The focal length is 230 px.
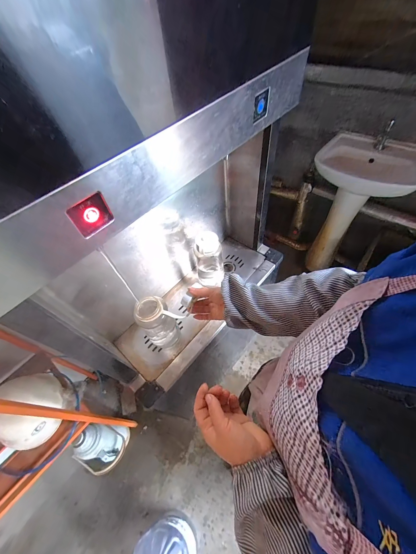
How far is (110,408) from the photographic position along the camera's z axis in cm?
125.4

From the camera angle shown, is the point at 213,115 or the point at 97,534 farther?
the point at 97,534

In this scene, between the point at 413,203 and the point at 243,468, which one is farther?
the point at 413,203

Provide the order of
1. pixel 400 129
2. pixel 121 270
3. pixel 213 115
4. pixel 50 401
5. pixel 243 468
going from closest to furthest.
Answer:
pixel 243 468
pixel 213 115
pixel 121 270
pixel 50 401
pixel 400 129

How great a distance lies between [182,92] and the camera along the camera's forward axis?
34.65 inches

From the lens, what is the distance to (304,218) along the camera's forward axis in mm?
1461

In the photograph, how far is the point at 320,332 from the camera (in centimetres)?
27.5

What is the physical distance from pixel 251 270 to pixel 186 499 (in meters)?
1.084

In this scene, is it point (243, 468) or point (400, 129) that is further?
point (400, 129)

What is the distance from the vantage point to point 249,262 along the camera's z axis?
0.808 metres

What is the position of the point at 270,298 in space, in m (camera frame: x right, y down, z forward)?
(0.118, 0.040, 0.431)

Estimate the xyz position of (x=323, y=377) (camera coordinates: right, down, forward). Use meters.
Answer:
(0.111, 0.097, 0.221)

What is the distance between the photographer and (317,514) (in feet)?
0.638

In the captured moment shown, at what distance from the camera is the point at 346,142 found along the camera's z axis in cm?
99.8

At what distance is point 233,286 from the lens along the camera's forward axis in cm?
46.0

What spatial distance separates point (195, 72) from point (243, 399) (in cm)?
94.6

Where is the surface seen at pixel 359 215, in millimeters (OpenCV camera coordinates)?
(811, -329, 1217)

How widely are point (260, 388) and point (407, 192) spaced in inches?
38.60

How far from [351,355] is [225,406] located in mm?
222

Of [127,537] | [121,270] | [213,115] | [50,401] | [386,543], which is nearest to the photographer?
[386,543]

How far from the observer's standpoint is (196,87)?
79.4 centimetres

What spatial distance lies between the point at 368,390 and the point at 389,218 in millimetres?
1306

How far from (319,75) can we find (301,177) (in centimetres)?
46.6
